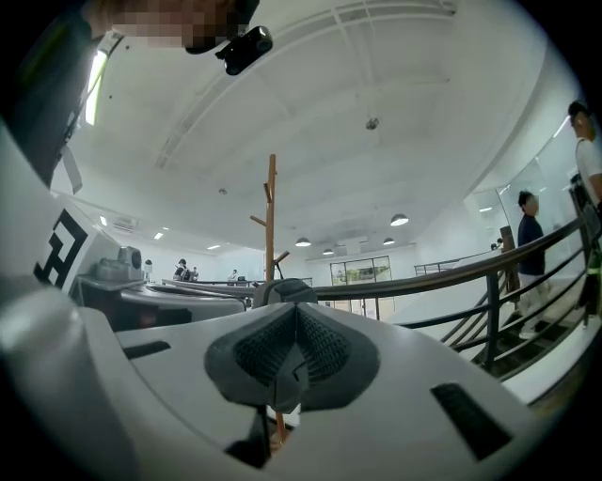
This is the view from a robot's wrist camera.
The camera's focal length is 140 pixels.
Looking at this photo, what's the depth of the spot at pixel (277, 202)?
about 474.7 centimeters
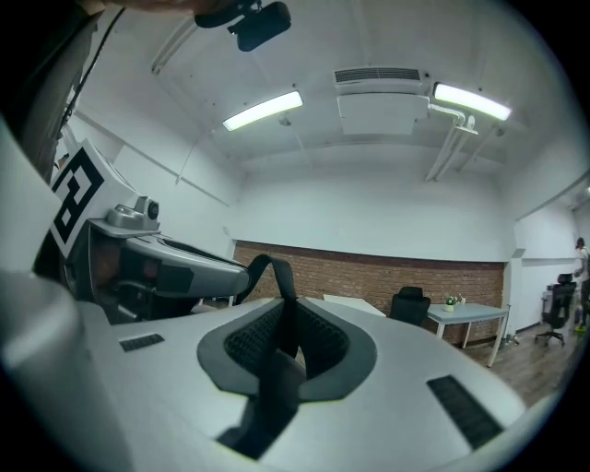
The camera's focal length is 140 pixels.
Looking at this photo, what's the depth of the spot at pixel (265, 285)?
about 249.5 centimeters
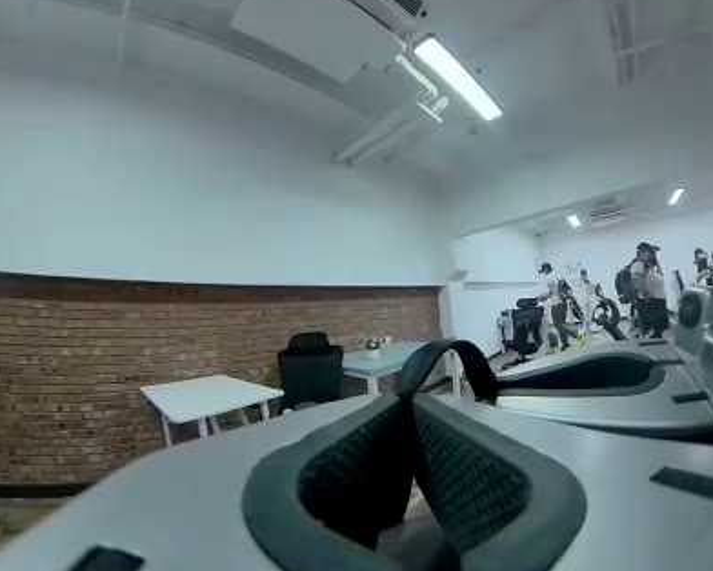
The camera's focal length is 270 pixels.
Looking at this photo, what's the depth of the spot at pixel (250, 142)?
about 217.1 centimeters
